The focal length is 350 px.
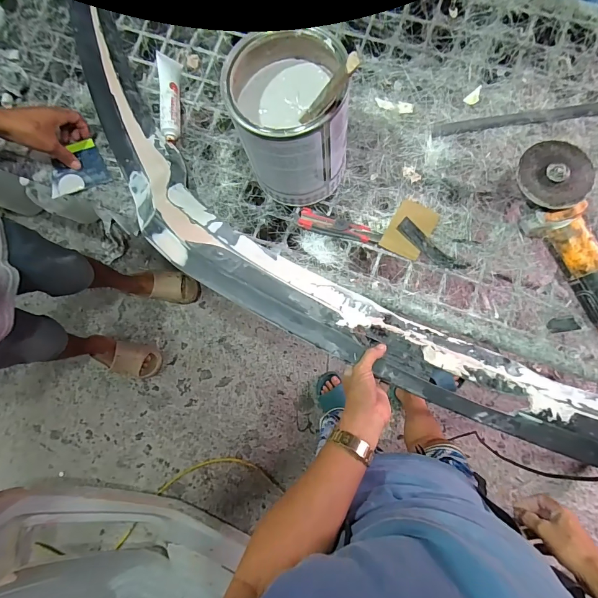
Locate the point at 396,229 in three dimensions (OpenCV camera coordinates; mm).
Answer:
(163, -117, 597)

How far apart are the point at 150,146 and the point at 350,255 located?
418mm

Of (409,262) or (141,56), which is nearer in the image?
(409,262)

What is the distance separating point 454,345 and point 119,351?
4.035ft

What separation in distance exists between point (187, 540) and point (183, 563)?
0.07 meters

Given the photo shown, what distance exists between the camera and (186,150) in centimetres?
68.0

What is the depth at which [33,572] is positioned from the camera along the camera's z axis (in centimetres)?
103.5

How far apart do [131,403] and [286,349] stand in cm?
63.8

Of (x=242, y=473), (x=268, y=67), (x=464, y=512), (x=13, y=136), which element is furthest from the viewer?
(x=242, y=473)

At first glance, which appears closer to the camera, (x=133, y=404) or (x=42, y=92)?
(x=42, y=92)

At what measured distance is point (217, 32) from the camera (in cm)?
71.9

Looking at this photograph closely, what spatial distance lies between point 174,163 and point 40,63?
40.7 centimetres

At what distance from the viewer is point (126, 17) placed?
2.408ft

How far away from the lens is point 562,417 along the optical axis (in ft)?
1.58

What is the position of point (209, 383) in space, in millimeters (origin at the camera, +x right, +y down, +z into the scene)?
(-341, 324, 1359)

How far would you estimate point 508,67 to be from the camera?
0.62 m

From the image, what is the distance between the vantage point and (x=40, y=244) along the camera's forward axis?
0.84m

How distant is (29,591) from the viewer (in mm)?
1041

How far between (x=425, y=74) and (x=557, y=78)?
0.22 metres

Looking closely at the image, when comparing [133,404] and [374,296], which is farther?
[133,404]

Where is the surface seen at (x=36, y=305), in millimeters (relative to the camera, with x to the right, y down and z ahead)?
(-1098, 27, 1483)

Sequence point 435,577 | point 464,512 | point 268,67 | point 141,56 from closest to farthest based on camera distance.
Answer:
point 435,577
point 464,512
point 268,67
point 141,56

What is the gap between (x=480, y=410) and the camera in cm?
50.5
